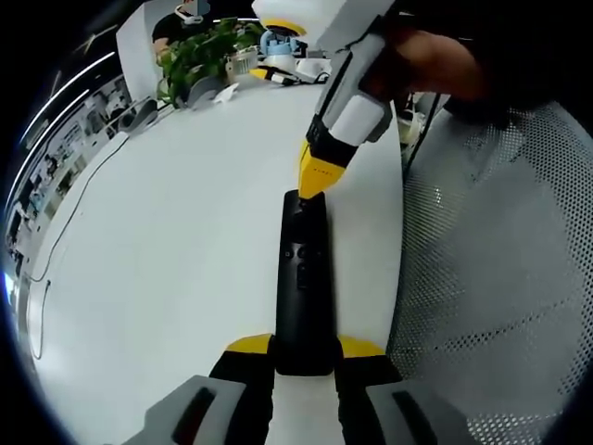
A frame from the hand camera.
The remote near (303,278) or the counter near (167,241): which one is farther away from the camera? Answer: The counter.
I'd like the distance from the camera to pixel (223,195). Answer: 19.7 cm.
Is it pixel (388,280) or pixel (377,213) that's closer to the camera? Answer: Pixel (388,280).
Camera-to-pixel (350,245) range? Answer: 16.2 cm.
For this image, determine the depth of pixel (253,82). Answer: 45.5 cm.
